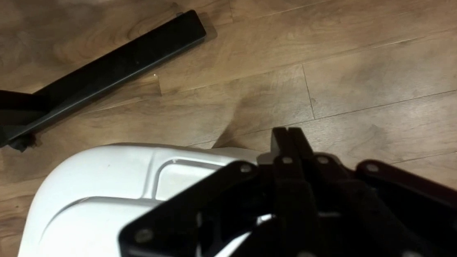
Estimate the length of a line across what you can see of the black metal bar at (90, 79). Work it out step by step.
True size ≈ 8.7 cm
Endpoints: (83, 66), (100, 96)
Size in pixels = √((100 − 83)² + (96 − 66)²) = 34 px
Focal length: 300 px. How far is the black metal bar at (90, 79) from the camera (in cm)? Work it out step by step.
Distance from the camera = focal length × true size / size in pixels = 300 × 8.7 / 34 = 76.8 cm
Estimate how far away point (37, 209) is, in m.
0.26
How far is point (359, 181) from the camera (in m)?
0.11
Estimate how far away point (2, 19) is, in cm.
91.5
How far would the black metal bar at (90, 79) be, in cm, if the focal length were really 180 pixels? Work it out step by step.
Distance from the camera = focal length × true size / size in pixels = 180 × 8.7 / 34 = 46.1 cm
